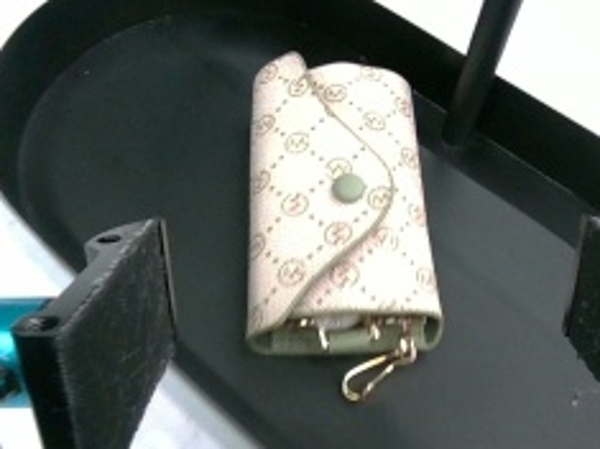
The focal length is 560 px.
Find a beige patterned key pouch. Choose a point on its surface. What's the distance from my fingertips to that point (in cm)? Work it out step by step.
Where the fingertips would meet: pixel (369, 315), depth ≈ 11.2 cm
Beige patterned key pouch: pixel (343, 299), depth ≈ 16.9 cm
Ahead = object depth - fingertip depth = 16.9 - 11.2 = 5.7 cm
Right of the fingertips ≈ -0.4 cm
Down from the fingertips ≈ -0.1 cm
Total distance = sqrt(ahead^2 + right^2 + down^2) = sqrt(5.7^2 + (-0.4)^2 + (-0.1)^2) = 5.7 cm
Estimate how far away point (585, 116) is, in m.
0.246
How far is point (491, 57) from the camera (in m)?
0.184
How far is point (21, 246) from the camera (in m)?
0.199
